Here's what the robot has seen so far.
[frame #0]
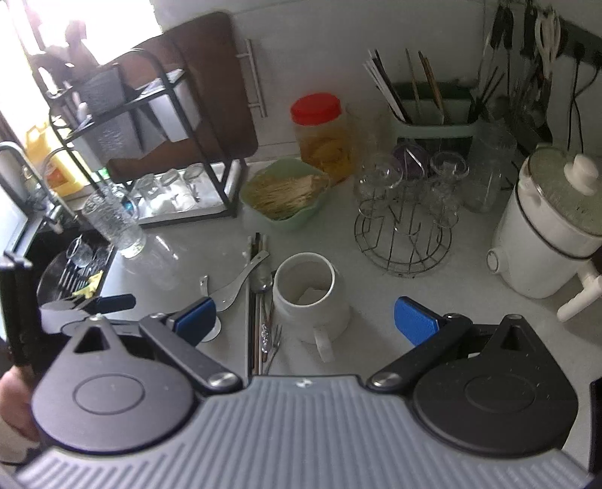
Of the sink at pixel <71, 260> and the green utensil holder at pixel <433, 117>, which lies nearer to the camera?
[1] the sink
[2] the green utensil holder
[2] the green utensil holder
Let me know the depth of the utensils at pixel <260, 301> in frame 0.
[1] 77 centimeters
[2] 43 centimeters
[2] 43 centimeters
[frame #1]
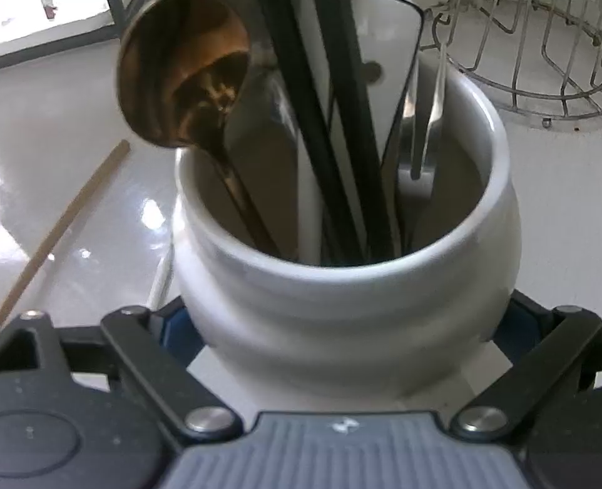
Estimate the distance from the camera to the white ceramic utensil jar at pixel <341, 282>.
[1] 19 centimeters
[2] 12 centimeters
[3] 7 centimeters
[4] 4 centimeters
[3] 7 centimeters
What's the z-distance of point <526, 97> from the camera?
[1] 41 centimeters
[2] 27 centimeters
[2] 27 centimeters
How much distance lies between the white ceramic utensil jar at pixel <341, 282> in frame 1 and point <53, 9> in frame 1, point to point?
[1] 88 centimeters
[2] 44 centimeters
[2] 44 centimeters
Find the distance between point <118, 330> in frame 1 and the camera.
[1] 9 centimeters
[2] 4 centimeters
[1] 9 centimeters
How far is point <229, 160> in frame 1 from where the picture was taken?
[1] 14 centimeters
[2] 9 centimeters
[2] 9 centimeters
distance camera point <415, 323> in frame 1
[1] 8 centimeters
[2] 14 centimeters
[1] 8 centimeters
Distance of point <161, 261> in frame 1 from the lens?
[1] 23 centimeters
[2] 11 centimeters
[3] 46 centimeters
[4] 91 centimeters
[1] 23 centimeters
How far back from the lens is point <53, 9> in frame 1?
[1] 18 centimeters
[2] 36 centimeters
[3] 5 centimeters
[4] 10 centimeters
[2] 36 centimeters
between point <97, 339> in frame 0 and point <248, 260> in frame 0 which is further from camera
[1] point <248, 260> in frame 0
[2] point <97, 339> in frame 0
[1] point <248, 260> in frame 0
